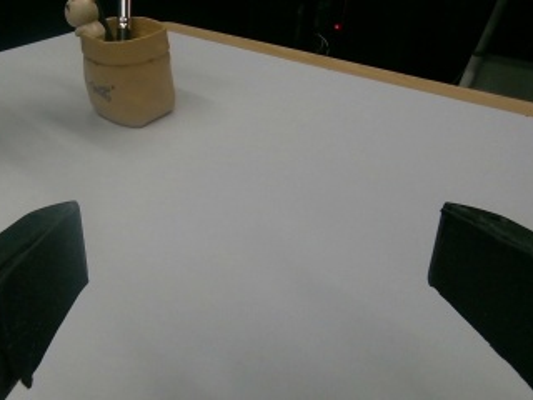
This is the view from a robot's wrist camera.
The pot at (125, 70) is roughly 8 cm across.
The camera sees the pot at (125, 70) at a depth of 30 cm.
